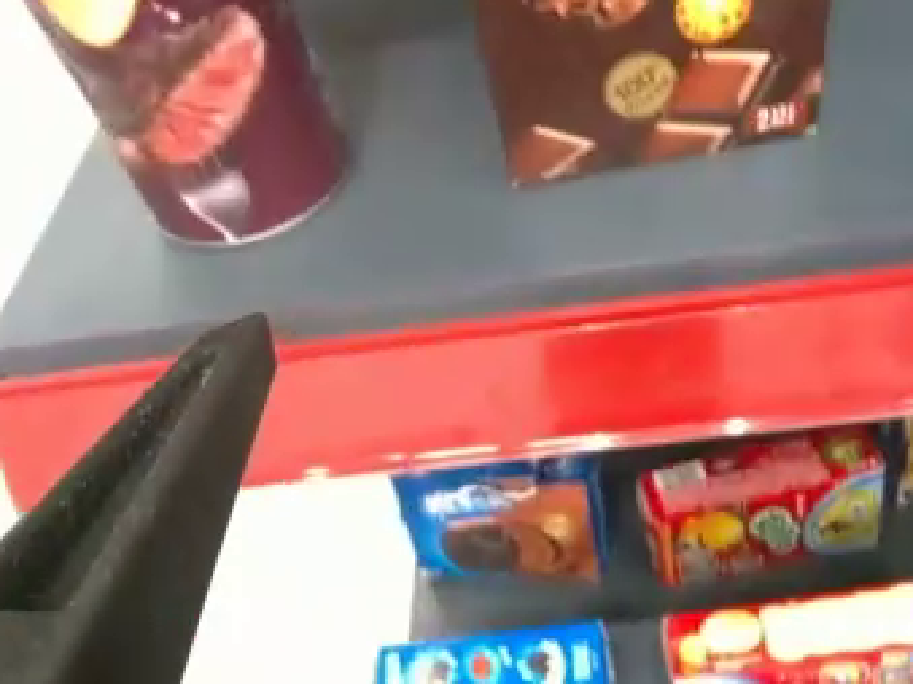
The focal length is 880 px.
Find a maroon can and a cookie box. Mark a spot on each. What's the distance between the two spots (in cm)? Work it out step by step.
Maroon can: at (181, 57), depth ~ 21.0 cm
Cookie box: at (653, 30), depth ~ 21.8 cm
Difference across the image ~ 11.4 cm
Depth difference = 21.8 - 21.0 = 0.8 cm
Total distance = sqrt(difference across the image**2 + depth difference**2) = sqrt(11.4**2 + 0.8**2) = 11.4 cm
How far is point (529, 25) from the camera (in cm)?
21.4
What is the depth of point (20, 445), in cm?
24.6
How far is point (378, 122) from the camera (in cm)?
28.1
